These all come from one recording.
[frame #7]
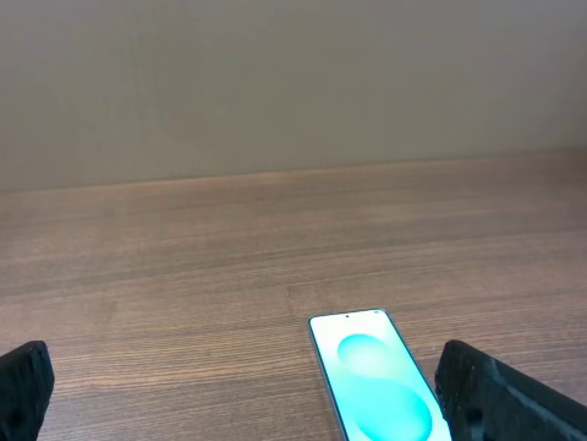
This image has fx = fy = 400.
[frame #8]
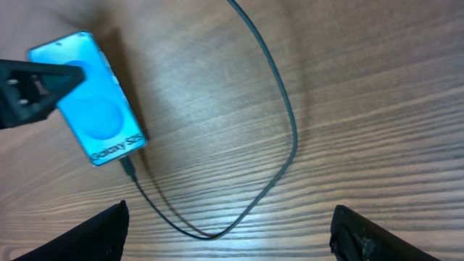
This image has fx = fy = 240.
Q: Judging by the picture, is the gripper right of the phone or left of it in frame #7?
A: left
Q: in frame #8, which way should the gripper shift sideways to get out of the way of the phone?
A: right
